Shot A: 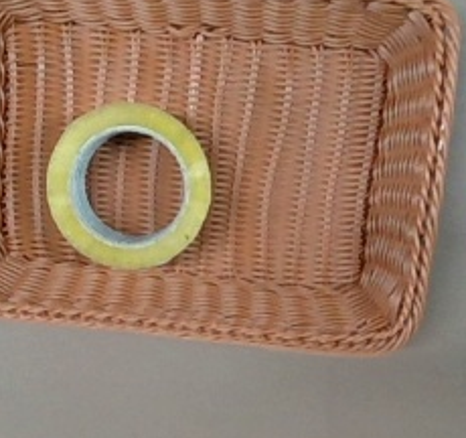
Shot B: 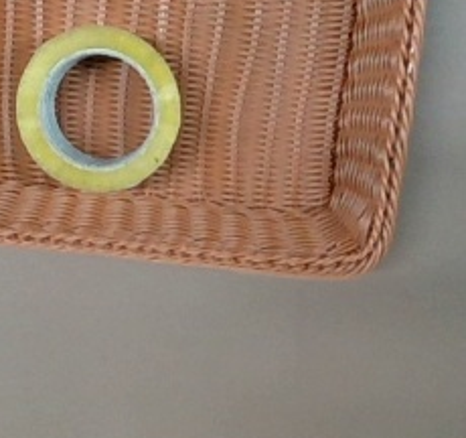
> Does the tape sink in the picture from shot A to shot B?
no
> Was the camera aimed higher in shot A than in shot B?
yes
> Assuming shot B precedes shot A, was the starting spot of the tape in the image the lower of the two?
no
